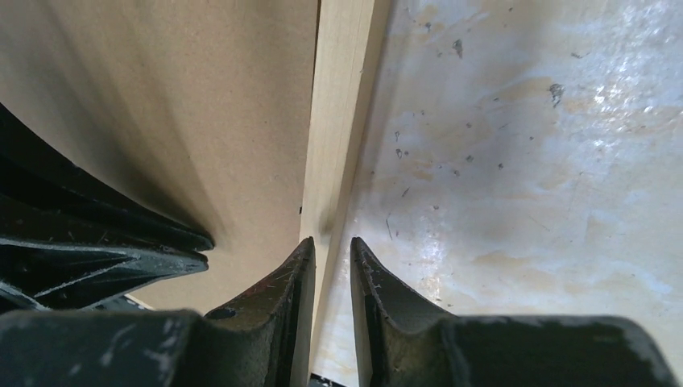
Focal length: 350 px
how far between the point at (425, 30) and the point at (643, 138)
Use millimetres.

67 millimeters

Estimate how far from the lens the point at (176, 261) is. Use millimetres.

187 millimeters

Camera-wise, the point at (417, 189) or the point at (430, 309), which is closer?

The point at (430, 309)

does the point at (242, 226) exceed 400 millimeters in distance from the camera
Yes or no?

No

